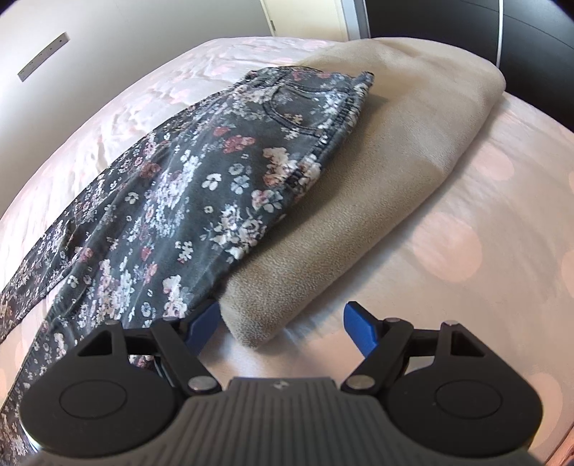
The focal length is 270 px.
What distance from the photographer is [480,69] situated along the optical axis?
0.26 meters

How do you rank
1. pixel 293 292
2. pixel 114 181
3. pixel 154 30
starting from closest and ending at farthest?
pixel 293 292 → pixel 114 181 → pixel 154 30

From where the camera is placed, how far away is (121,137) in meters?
0.54

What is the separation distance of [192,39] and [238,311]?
211.5 centimetres

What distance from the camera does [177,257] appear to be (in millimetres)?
205

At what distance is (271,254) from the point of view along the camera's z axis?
0.634 ft

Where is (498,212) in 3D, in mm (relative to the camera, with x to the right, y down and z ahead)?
(223, -31, 212)

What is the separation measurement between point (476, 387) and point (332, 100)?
25.4 cm

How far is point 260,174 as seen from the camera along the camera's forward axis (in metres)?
0.20

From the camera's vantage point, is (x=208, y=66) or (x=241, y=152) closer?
(x=241, y=152)

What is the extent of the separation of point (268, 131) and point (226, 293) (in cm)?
14.4

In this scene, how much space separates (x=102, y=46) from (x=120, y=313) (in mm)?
1940

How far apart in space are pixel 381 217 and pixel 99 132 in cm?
86.1

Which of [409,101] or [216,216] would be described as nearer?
[216,216]

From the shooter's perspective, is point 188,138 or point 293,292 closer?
point 293,292

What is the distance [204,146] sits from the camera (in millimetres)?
241

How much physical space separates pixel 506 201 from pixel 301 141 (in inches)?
9.08

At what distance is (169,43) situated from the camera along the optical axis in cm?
140.1

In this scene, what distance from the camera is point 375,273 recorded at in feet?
0.71

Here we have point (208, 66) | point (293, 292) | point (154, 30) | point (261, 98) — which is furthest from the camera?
point (154, 30)

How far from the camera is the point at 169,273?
207 mm

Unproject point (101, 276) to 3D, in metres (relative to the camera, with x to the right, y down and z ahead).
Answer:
(-0.210, 0.040, 0.257)

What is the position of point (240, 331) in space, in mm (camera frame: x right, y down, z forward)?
(-30, 62, 179)
